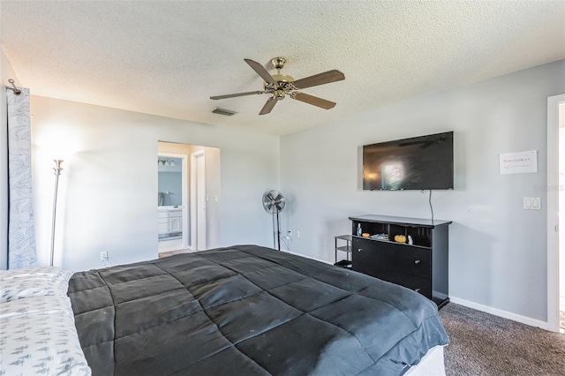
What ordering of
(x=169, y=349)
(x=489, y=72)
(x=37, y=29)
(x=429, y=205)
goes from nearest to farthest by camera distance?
(x=169, y=349), (x=37, y=29), (x=489, y=72), (x=429, y=205)

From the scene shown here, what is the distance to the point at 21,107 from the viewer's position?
2.27 meters

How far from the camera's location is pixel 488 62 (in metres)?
2.34

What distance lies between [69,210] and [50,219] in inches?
7.9

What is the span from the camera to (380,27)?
1841 millimetres

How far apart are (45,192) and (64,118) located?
3.09ft

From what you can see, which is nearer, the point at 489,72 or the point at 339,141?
the point at 489,72

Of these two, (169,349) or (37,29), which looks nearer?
(169,349)

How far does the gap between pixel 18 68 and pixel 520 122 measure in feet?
15.4

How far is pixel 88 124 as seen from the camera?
3.42m

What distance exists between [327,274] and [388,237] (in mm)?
1646

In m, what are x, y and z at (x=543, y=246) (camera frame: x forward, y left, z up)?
(2.35, -2.34, -0.53)

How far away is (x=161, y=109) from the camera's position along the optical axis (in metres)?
3.57

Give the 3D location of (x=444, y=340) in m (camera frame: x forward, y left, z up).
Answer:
(1.38, -0.85, -0.80)

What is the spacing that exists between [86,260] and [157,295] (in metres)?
2.76

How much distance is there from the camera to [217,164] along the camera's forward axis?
15.3 ft

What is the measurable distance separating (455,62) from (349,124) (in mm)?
1762

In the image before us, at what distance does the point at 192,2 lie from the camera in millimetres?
1579

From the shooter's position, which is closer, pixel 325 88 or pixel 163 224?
pixel 325 88

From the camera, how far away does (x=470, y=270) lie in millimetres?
2773

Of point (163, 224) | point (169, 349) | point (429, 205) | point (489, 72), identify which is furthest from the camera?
point (163, 224)

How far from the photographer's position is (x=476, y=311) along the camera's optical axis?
2.67 meters

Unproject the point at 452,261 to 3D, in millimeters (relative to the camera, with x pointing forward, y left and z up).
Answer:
(2910, -1895, -822)
